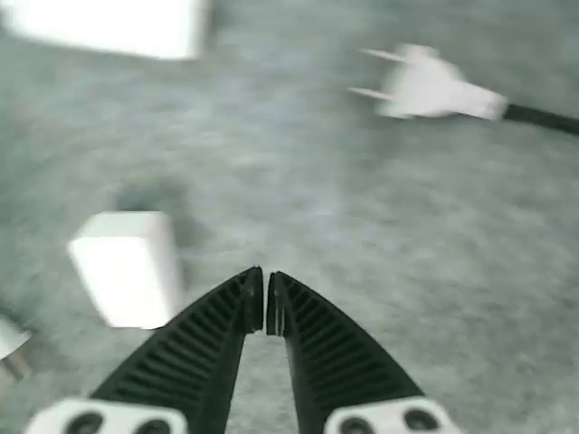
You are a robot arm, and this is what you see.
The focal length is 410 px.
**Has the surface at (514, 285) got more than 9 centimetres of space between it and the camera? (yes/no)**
Yes

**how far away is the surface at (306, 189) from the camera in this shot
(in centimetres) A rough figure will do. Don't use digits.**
Seventeen centimetres

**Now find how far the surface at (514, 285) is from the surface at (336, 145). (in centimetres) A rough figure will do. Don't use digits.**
Ten centimetres

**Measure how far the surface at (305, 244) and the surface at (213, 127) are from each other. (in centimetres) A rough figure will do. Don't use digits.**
Six centimetres

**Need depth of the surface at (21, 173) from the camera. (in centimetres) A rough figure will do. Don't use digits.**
Nineteen centimetres

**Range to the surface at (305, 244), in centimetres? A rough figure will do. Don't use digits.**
Eighteen centimetres

